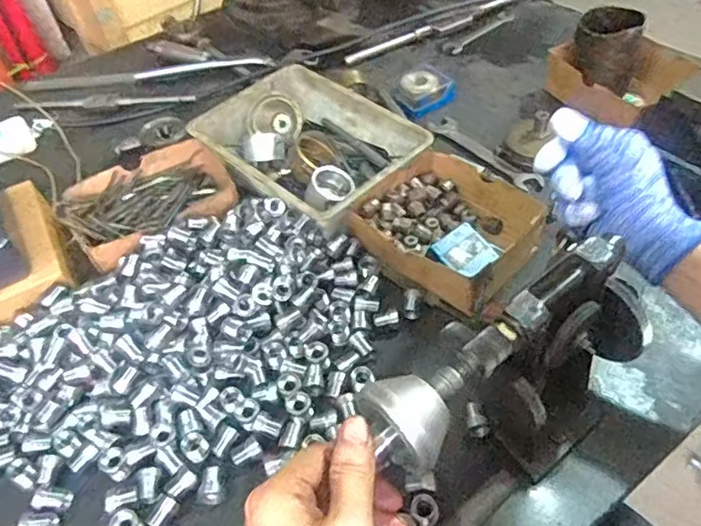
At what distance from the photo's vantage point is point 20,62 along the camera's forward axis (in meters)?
2.04

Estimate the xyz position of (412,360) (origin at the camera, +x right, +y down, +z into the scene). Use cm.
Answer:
(5.6, 8.8, 52.2)

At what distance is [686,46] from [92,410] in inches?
101.91

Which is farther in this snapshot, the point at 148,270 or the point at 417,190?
the point at 417,190

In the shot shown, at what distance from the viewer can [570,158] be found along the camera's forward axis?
1.439 feet

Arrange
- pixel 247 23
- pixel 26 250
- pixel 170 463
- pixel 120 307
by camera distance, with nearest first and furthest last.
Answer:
pixel 170 463 < pixel 120 307 < pixel 26 250 < pixel 247 23

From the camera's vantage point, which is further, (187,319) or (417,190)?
(417,190)

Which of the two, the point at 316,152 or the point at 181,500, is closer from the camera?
the point at 181,500

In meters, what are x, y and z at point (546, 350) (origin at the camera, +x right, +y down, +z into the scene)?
(0.125, 0.056, 0.366)

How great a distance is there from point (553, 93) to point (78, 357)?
654 mm

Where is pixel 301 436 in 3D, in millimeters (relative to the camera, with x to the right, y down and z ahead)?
(-40, 140, 465)

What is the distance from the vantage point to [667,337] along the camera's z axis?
20.26 inches

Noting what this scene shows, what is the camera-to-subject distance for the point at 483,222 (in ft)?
2.04

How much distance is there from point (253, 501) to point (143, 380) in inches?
10.55

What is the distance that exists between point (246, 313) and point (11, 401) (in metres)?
0.21

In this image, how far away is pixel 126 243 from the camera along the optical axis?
0.60 metres

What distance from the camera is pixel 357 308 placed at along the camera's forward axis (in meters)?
0.55

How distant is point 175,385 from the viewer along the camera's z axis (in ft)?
1.65

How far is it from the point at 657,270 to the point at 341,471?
11.16 inches

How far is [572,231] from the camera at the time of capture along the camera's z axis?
0.45 meters

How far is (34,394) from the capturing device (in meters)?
0.51

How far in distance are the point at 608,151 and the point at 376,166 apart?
11.98 inches

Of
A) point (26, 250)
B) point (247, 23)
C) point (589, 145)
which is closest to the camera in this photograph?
point (589, 145)
